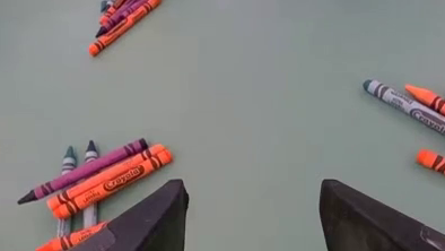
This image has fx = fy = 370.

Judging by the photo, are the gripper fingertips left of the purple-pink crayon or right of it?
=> Right.
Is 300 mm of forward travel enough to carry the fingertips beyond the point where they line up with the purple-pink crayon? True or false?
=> True.
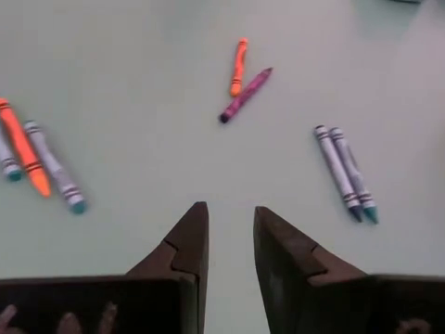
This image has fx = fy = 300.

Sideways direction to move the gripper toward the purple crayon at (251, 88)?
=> Right.
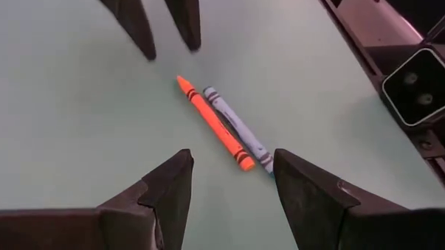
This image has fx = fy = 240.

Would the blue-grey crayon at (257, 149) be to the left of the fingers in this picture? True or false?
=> False.
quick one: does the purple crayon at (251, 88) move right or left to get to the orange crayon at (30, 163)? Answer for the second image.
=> Left.
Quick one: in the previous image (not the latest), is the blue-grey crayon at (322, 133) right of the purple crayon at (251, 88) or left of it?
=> Right.
